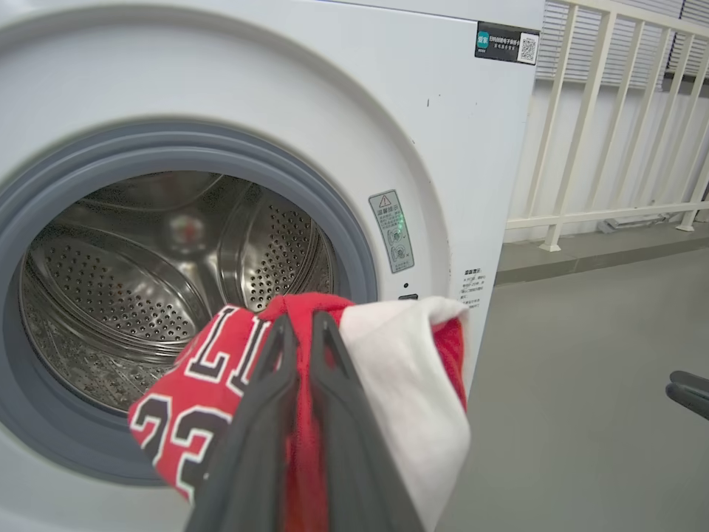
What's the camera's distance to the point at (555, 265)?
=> Depth: 143.5 cm.
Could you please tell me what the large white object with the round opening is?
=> A front-loading washing machine
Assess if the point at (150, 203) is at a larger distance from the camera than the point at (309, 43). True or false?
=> True
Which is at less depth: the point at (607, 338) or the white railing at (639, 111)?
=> I'd say the point at (607, 338).
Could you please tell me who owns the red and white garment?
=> I can't tell from the photo who owns the garment.
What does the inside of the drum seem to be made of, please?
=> It seems to be made of shiny metal, perhaps stainless steel.
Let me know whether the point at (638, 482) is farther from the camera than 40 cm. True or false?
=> True
